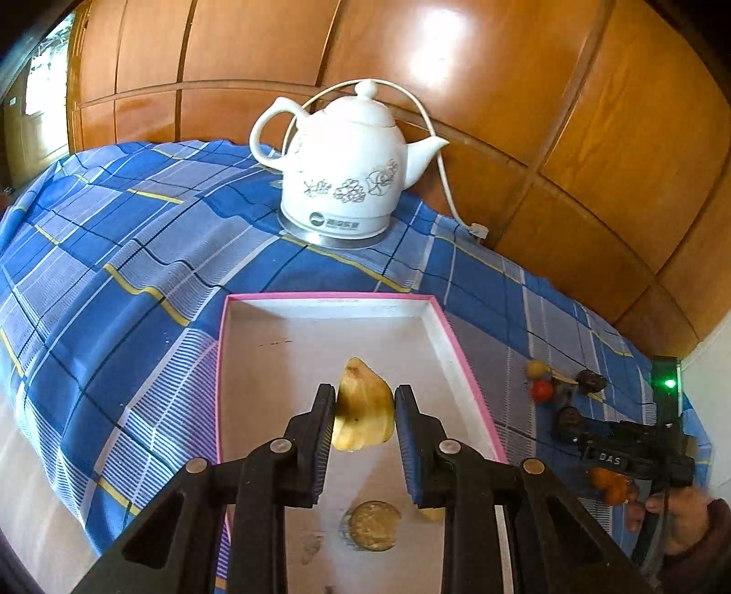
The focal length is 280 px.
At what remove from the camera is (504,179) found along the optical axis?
1.256 ft

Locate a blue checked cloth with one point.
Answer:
(115,257)

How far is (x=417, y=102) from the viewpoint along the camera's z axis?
0.31 meters

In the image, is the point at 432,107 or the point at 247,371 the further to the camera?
the point at 432,107

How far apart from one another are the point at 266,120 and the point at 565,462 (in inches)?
20.21

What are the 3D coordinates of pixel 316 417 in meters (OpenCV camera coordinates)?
(-0.016, 0.033, 0.089)

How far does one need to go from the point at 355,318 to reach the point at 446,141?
0.24 meters

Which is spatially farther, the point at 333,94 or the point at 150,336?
the point at 333,94

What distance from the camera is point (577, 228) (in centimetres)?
37.8

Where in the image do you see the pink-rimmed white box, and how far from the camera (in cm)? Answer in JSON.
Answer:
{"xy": [438, 320], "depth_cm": 25.0}

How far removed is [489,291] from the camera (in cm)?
35.7

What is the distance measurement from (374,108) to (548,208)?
339mm

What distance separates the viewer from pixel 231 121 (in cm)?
43.6

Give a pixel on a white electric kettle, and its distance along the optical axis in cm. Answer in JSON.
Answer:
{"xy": [345, 169], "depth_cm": 25.9}

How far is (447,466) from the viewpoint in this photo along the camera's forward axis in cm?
6.9

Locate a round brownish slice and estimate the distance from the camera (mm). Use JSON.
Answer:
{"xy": [370, 525], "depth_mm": 129}

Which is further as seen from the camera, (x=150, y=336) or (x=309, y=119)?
(x=309, y=119)

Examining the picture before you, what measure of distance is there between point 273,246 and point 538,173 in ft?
1.39

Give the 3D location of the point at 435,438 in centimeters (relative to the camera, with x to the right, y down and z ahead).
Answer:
(2.2, 3.7, 8.0)

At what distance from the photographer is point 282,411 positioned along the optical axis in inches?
7.34

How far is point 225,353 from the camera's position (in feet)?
0.60
